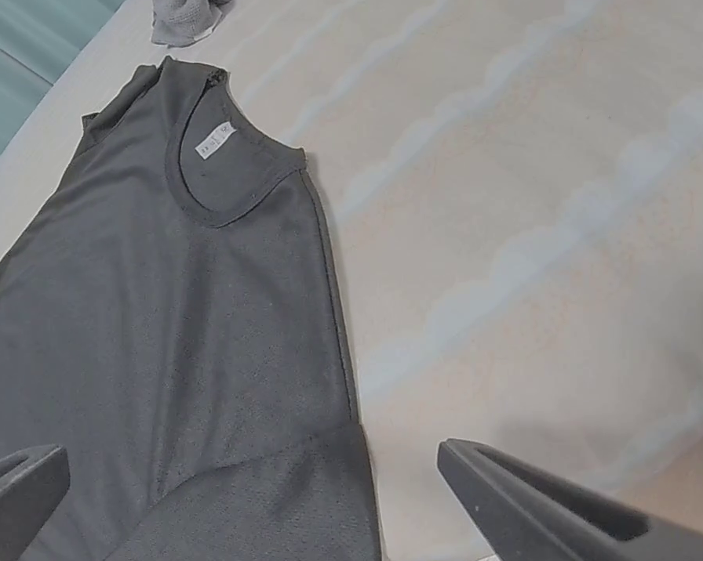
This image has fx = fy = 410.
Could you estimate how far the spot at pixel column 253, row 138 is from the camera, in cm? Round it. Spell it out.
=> Twenty-five centimetres
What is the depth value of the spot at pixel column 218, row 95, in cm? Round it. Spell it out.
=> Thirty centimetres
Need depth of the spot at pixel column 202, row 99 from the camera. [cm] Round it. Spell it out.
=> Thirty-one centimetres
